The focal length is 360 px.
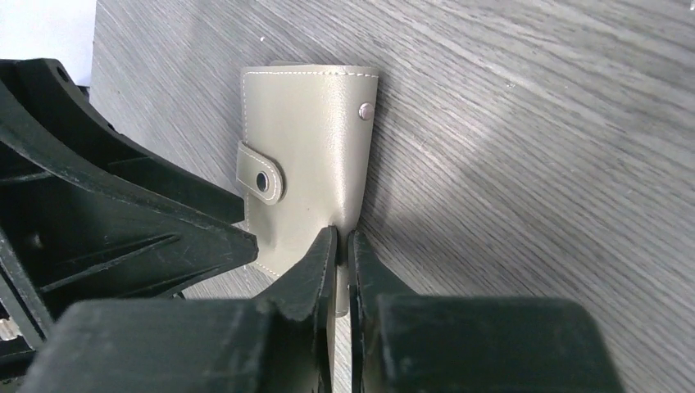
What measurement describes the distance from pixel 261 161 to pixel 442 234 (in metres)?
0.089

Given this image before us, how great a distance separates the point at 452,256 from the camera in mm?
131

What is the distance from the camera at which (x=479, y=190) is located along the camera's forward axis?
12.1 centimetres

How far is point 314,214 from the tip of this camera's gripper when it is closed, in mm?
16

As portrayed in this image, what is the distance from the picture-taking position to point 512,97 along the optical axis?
11.1cm

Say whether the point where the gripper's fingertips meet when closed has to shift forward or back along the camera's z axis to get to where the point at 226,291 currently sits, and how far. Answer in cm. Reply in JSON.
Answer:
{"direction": "forward", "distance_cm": 9.6}

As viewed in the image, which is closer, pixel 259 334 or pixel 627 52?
pixel 259 334

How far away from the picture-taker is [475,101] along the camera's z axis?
0.119m

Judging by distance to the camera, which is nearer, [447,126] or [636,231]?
[636,231]

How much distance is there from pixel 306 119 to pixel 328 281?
75 millimetres

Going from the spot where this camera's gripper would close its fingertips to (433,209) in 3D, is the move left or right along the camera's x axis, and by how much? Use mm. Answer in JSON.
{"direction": "right", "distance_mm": 35}

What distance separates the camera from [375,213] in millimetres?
152

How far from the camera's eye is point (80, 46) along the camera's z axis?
0.414 metres

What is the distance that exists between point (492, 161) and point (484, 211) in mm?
17

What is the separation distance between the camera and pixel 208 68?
0.739 ft

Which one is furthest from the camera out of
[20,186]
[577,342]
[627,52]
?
[20,186]

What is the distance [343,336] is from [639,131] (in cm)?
14.2

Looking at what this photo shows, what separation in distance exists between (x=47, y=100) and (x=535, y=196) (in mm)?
207

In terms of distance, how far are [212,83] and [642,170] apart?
22.1 cm

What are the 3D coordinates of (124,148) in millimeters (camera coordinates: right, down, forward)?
(-113, -25, 176)

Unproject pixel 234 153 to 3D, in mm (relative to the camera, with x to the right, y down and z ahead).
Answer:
(-70, -27, 217)

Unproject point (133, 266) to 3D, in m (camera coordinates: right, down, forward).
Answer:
(-0.089, 0.028, 0.145)

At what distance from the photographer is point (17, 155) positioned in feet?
0.374

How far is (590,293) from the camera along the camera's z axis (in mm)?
103

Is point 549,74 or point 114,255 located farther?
point 114,255

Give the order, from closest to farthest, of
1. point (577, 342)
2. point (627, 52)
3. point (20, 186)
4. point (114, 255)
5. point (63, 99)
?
point (577, 342) → point (627, 52) → point (20, 186) → point (114, 255) → point (63, 99)

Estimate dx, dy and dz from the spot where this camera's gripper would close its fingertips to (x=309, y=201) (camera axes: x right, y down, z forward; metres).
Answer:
(-0.014, -0.016, 0.003)
